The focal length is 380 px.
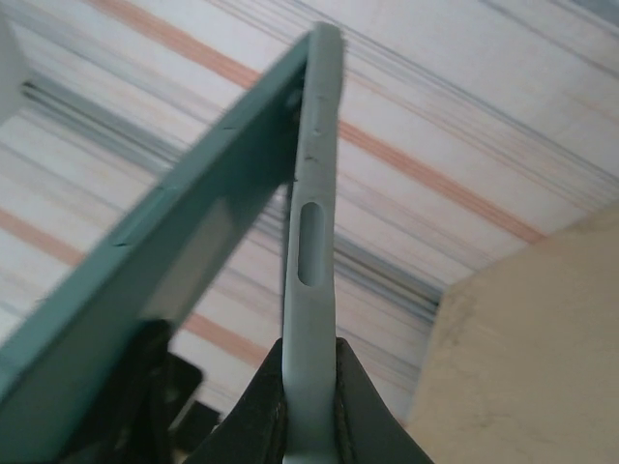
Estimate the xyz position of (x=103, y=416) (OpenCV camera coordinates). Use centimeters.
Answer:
(-5.7, 5.2, 10.6)

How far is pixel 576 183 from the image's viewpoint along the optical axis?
0.444 metres

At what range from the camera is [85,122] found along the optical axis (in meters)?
0.774

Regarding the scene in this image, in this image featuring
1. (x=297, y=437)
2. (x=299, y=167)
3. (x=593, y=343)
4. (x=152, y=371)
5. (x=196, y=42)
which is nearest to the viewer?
(x=297, y=437)

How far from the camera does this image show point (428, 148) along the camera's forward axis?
1.639ft

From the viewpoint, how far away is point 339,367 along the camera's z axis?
0.076 meters

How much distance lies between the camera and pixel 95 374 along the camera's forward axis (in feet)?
0.329

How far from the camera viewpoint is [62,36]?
0.638 metres

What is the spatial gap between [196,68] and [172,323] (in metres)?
0.524

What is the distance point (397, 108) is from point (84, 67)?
57.1 cm

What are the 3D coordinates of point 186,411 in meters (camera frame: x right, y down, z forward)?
(-0.061, 0.092, 0.191)

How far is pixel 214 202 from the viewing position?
11.6 cm

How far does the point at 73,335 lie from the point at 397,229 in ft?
2.052

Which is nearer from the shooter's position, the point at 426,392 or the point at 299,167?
the point at 299,167

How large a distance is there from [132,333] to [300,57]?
10.2cm

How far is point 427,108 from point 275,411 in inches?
17.75

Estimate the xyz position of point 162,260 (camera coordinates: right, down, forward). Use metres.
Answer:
(-0.039, 0.008, 0.103)

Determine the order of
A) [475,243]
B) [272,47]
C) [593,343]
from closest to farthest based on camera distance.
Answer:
[593,343] < [272,47] < [475,243]

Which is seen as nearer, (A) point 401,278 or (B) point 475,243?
(B) point 475,243

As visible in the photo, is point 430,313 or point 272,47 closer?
point 272,47

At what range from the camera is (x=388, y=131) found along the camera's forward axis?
506 millimetres

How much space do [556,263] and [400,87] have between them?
29.7 cm

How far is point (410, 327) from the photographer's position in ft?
2.518
